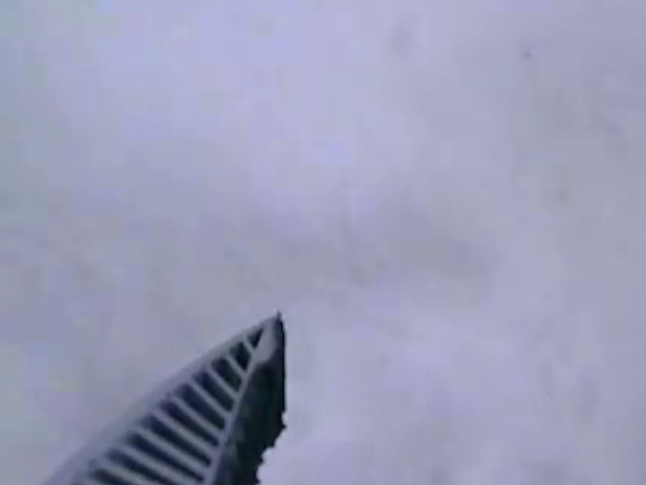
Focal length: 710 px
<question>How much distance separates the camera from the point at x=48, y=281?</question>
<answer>The point at x=48, y=281 sits about 165 mm away.</answer>
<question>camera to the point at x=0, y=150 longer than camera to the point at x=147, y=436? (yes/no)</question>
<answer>Yes.</answer>
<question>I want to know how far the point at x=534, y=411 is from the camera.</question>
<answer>The point at x=534, y=411 sits about 160 mm away.</answer>
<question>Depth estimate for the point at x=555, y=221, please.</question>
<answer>The point at x=555, y=221 sits about 162 mm away.</answer>
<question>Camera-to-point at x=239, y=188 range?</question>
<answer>Roughly 164 mm from the viewpoint.</answer>
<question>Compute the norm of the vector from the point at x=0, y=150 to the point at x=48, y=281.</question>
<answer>Roughly 33 mm in a straight line.</answer>
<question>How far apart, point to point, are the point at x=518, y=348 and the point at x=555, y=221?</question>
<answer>Somewhere around 30 mm.</answer>
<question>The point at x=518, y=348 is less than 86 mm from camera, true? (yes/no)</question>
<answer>No.</answer>
